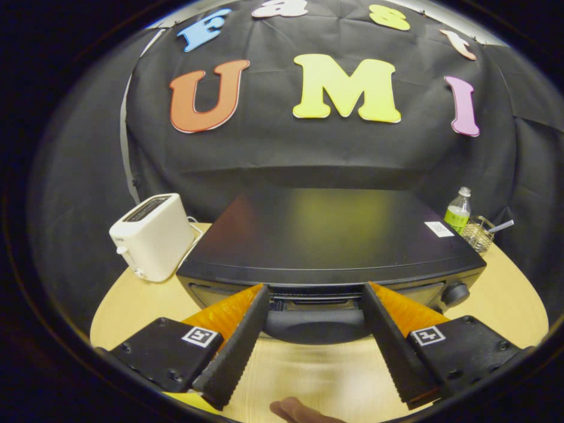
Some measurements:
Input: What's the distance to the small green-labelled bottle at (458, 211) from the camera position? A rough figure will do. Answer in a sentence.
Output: It's 289 millimeters away.
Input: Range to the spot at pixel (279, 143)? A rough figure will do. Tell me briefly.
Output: Looks like 537 millimeters.
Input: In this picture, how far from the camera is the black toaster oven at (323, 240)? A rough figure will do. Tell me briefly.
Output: 191 millimeters from the camera.
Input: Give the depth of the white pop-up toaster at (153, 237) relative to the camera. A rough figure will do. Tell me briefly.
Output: Estimated at 341 millimeters.
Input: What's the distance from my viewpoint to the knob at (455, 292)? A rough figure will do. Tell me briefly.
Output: 123 millimeters, roughly.
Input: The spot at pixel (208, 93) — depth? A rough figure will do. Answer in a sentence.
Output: It's roughly 494 millimeters from the lens.
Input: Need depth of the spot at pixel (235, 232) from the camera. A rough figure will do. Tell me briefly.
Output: Around 214 millimeters.
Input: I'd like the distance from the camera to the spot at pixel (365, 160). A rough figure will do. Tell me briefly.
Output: Estimated at 515 millimeters.
